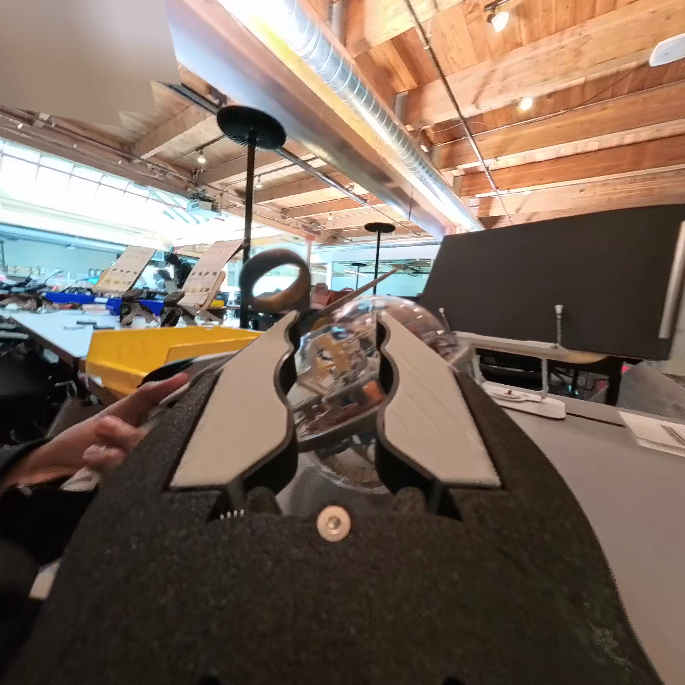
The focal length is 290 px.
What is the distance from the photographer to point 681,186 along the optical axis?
178.24 inches

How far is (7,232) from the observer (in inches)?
177.98

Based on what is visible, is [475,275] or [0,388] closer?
[475,275]

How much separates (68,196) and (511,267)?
23.011 ft

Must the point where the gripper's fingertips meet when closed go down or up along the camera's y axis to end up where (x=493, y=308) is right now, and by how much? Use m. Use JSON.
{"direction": "up", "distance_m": 0.060}

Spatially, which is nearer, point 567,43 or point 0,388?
point 0,388

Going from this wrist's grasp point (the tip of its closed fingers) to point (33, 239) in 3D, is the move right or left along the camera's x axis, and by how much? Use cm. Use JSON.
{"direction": "left", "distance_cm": 503.4}

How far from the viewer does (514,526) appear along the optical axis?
56 millimetres

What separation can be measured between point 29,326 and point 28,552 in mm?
1291

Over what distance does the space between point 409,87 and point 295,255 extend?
174.45 inches

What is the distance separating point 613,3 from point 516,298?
368.1 cm

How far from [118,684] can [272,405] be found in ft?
0.173

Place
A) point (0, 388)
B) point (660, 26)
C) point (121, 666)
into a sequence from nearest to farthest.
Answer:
point (121, 666) → point (0, 388) → point (660, 26)

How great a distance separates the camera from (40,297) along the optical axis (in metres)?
1.801

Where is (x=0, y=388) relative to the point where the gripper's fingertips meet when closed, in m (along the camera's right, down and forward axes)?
(-1.021, 0.151, 0.705)

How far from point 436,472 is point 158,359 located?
28.08 inches

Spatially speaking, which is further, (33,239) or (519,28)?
(33,239)

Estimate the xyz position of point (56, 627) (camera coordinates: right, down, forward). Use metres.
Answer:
(-0.043, 0.043, 0.043)

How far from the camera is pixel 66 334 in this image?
0.947m

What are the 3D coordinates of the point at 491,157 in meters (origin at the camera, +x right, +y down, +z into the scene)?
(2.101, -2.604, 4.053)

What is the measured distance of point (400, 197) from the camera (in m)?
4.468

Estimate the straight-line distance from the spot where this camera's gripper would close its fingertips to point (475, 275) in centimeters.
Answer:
65.1

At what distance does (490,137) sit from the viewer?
13.183 ft

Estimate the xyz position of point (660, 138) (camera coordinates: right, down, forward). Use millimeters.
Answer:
(4301, -2757, 3886)

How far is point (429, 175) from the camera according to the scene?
3846mm

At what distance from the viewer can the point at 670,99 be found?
303.9 cm

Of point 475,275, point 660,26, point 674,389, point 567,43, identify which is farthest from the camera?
point 567,43
